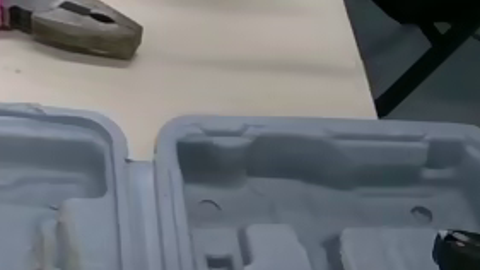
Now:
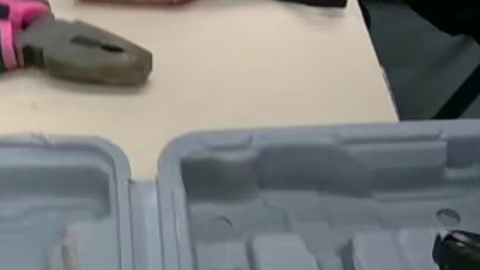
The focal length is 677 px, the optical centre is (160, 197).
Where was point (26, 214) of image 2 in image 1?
[17, 185]
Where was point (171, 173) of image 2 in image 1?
[168, 155]
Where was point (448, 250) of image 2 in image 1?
on the gripper
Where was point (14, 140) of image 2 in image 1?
[7, 108]
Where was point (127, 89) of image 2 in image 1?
[114, 61]
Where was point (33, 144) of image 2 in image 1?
[27, 113]
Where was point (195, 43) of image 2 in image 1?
[183, 20]
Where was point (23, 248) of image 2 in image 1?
[15, 220]
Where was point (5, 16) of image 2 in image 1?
out of view
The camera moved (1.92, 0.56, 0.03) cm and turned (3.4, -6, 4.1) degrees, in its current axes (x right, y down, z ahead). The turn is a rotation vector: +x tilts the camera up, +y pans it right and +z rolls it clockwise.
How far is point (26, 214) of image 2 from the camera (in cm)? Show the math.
Same point in image 1: (17, 185)
Lens distortion: small
Corrected for the turn = (17, 185) rotated by (-3.4, 6, -4.1) degrees = (91, 233)
Disparity in x = 91 - 26 = 65 px
Pixels from centre = 91 - 160 = -69 px
Depth = (focal length × move right - pixels from centre × move ahead) / disparity = (677 × 1.92 - (-69) × 0.03) / 65 = (1299.84 - (-2.07)) / 65 = 1301.91 / 65 = 20.0 cm
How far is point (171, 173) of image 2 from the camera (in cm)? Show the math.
Same point in image 1: (168, 155)
Lens distortion: small
Corrected for the turn = (168, 155) rotated by (-3.4, 6, -4.1) degrees = (238, 192)
Disparity in x = 238 - 171 = 67 px
Pixels from centre = 238 - 160 = 78 px
Depth = (focal length × move right - pixels from centre × move ahead) / disparity = (677 × 1.92 - 78 × 0.03) / 67 = (1299.84 - 2.34) / 67 = 1297.5 / 67 = 19.4 cm
